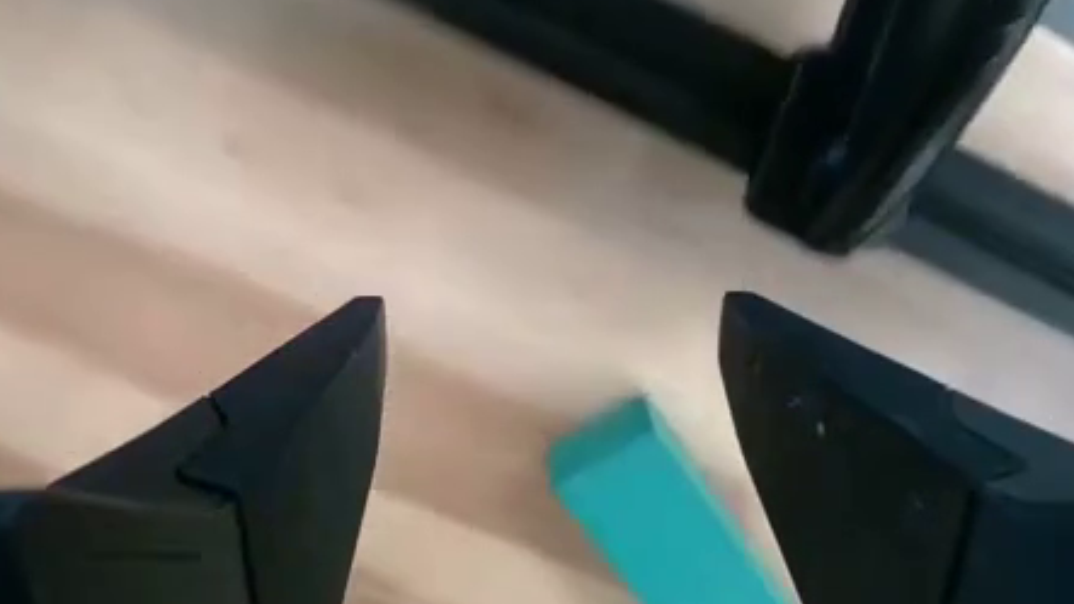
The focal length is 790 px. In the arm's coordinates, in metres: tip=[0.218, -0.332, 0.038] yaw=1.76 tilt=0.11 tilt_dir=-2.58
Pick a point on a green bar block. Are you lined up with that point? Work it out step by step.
Green bar block: at (648, 496)
Where the gripper would land: (551, 231)
Gap right in the picture ≈ 0.020 m
Gap up in the picture ≈ -0.050 m
Picture right, in the arm's axes = (cos(yaw), sin(yaw)) = (cos(1.76), sin(1.76)) = (-0.188, 0.982)
Picture up, in the arm's axes = (-sin(yaw), cos(yaw)) = (-0.982, -0.188)
Move = gap right × picture right + gap up × picture up = 0.020 × (-0.188, 0.982) + (-0.050) × (-0.982, -0.188) = (0.045, 0.029) m
New position = tip + move = (0.218, -0.332) + (0.045, 0.029) = (0.263, -0.303) m
Length of the move = √(0.045² + 0.029²) = 0.054 m
Lined up (within 0.02 m)? 0.054 ≥ 0.02, so no
